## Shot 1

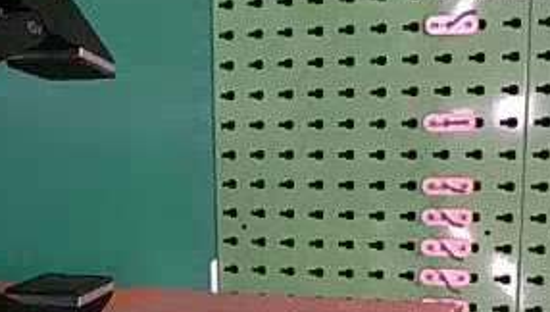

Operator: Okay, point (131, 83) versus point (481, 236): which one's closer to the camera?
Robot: Point (481, 236)
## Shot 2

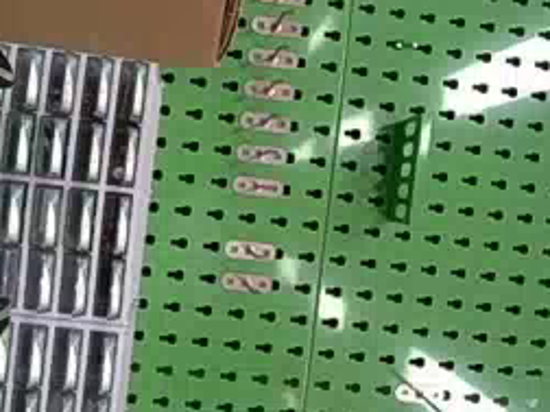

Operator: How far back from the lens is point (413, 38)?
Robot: 0.757 m
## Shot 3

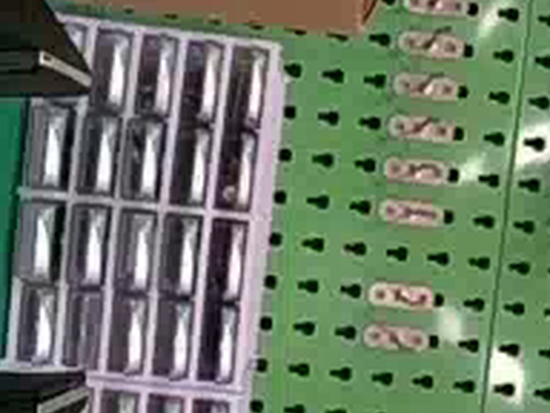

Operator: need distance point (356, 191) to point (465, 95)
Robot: 0.174 m
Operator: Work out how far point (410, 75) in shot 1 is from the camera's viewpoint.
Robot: 0.605 m
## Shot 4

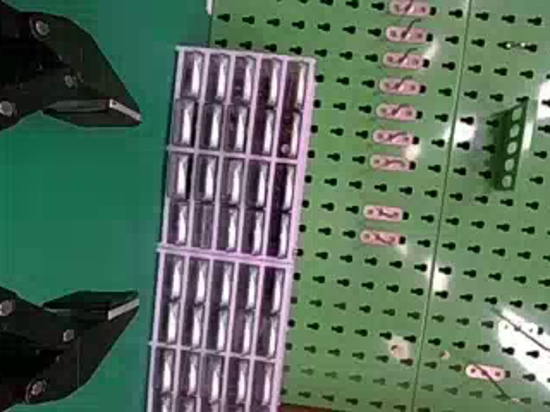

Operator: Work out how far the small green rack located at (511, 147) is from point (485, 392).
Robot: 0.480 m
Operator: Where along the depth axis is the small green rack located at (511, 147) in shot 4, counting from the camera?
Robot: 0.664 m
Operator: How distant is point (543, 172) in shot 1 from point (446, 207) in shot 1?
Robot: 0.140 m
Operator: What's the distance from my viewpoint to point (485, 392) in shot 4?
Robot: 0.693 m
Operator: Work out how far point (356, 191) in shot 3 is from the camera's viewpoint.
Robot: 0.701 m
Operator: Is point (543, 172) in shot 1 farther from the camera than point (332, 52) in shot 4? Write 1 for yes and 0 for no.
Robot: 0
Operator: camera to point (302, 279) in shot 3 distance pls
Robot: 0.699 m
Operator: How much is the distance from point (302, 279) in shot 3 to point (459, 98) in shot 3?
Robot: 0.277 m
